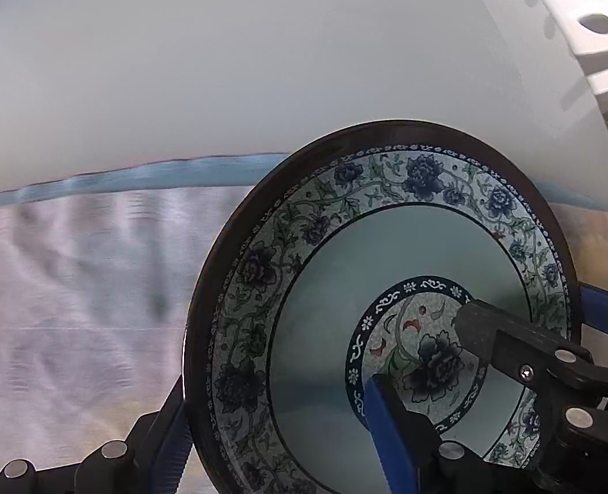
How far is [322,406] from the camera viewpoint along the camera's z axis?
0.381 feet

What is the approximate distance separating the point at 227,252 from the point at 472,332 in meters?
0.090

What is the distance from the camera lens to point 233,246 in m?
0.106

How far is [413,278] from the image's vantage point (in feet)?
0.413

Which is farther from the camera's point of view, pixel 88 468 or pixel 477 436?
pixel 477 436

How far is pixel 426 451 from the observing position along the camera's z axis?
7.3 cm

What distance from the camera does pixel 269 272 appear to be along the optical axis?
11.5cm

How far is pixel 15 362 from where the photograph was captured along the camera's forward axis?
0.128 meters

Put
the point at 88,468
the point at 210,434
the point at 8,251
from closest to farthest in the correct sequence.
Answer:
the point at 88,468
the point at 210,434
the point at 8,251

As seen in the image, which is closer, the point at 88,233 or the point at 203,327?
the point at 203,327

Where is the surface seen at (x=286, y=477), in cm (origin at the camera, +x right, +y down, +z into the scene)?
(-0.5, 7.9, 10.4)

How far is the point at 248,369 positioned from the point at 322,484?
0.169 ft

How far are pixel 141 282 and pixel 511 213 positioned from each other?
0.159m

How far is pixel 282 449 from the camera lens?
0.357 ft

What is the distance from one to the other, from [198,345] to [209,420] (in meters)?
0.025

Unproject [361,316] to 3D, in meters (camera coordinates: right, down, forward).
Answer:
(0.021, 0.024, 0.123)

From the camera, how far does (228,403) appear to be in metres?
0.104

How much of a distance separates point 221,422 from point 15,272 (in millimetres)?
138

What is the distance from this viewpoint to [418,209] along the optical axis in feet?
0.412

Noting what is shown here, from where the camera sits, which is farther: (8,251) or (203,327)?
(8,251)

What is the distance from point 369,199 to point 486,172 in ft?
0.162

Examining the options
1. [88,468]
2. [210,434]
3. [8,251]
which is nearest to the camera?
[88,468]

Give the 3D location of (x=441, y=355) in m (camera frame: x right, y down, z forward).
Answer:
(0.054, 0.040, 0.126)
